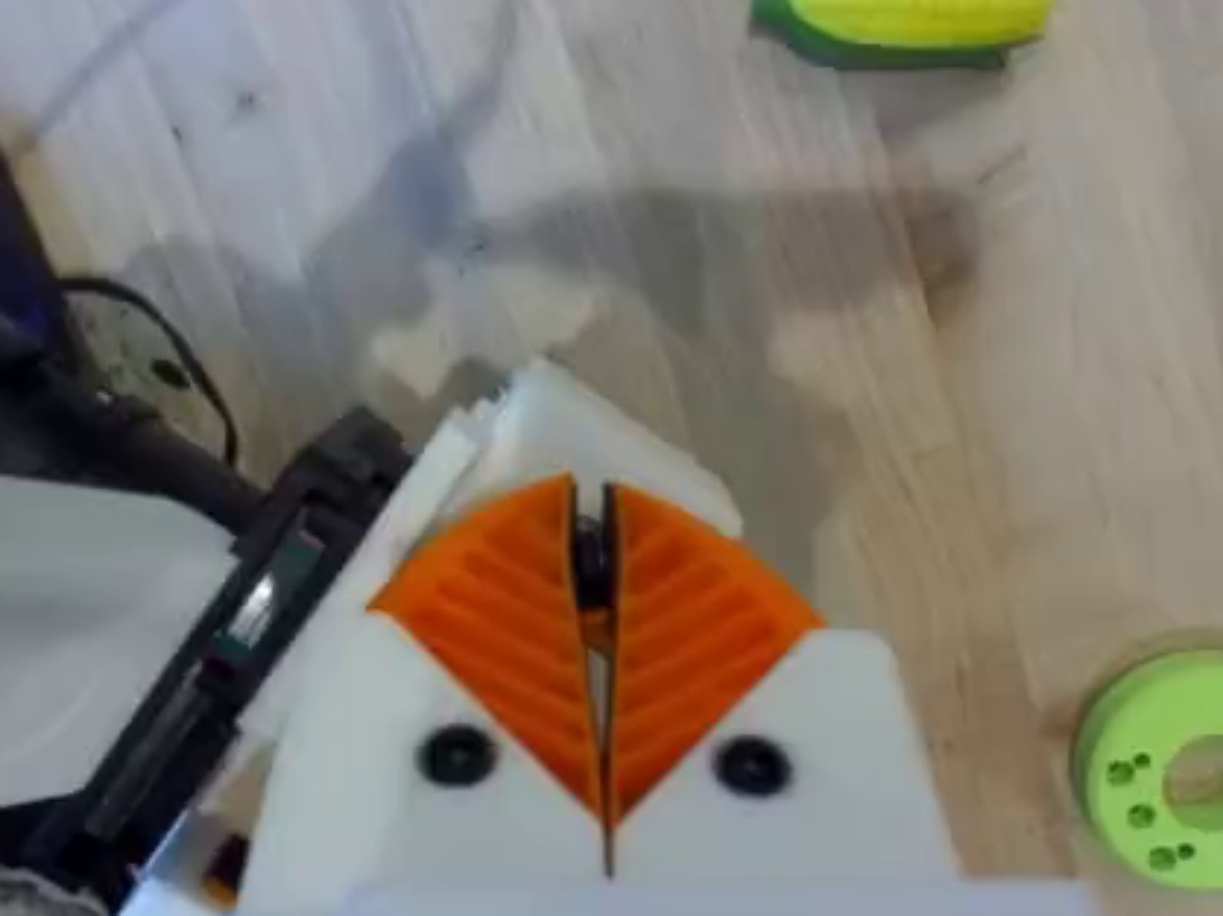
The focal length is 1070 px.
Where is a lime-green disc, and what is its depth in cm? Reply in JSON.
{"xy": [1198, 695], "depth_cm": 37.6}
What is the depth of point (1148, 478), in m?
0.38
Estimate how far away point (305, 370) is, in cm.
38.2
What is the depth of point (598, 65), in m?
0.36
